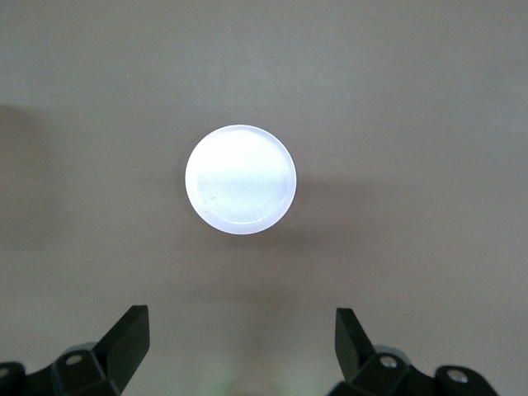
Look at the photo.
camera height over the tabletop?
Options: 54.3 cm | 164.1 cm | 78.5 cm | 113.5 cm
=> 54.3 cm
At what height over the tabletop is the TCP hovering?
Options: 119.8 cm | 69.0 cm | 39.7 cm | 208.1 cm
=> 39.7 cm
